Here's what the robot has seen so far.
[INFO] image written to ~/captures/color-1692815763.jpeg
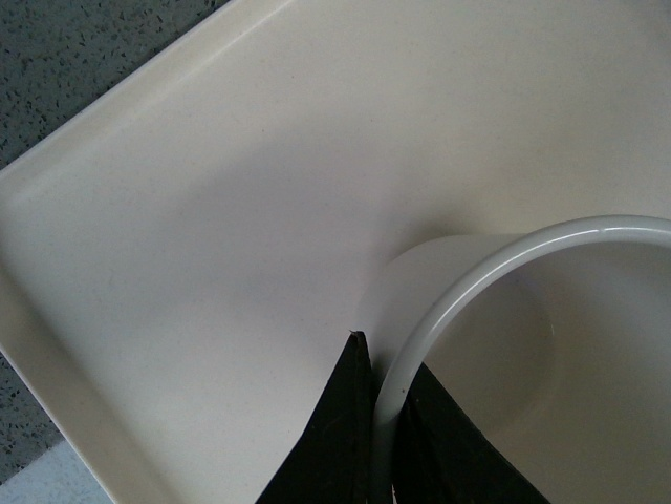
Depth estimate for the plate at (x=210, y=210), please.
About 6.6 in.
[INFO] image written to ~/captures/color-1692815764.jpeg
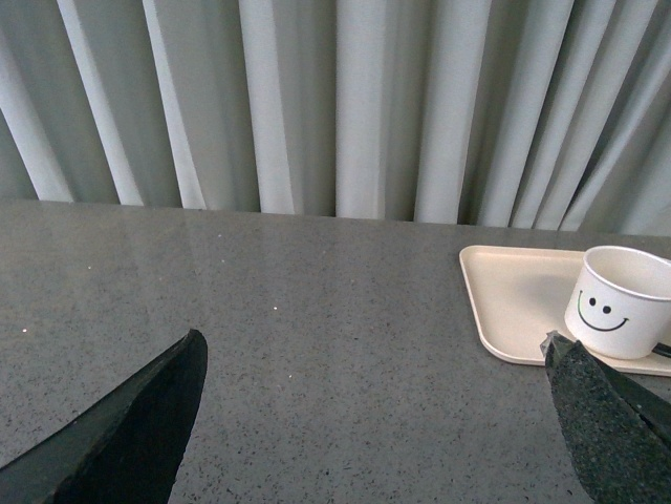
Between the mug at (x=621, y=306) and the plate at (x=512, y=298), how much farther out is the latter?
The plate at (x=512, y=298) sits 4.9 in further back.
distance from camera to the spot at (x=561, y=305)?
Approximately 19.7 in.
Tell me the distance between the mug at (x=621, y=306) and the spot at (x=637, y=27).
It's about 13.5 in.
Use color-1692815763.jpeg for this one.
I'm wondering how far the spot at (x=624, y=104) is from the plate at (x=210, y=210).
My estimate is 6.9 in.
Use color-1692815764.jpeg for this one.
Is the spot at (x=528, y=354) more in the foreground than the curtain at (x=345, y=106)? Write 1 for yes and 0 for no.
1
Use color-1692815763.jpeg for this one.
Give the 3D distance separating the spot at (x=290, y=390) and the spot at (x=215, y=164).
Roughly 3.7 in in a straight line.
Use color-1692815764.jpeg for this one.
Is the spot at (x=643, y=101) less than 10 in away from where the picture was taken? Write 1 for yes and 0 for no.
0
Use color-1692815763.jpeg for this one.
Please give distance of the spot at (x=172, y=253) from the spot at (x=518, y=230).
5.5 in
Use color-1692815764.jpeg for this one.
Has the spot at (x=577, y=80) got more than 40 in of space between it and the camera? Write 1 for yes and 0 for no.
0
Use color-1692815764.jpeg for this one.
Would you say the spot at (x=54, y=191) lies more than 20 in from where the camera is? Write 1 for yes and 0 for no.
1
